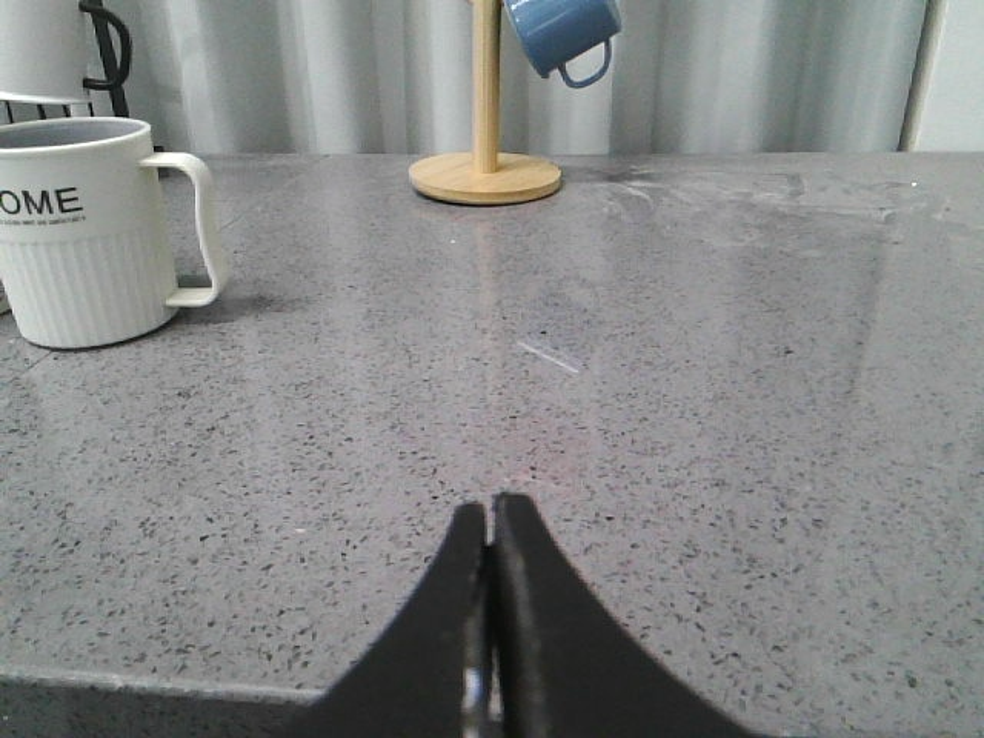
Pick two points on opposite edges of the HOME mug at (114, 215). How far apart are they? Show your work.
Actual span ≈ 11.2 cm
Edges: (114, 117), (114, 343)
Span in the image = 343 - 117 = 226 px
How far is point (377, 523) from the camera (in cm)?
23.8
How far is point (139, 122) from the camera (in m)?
0.364
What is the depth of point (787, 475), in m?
0.258
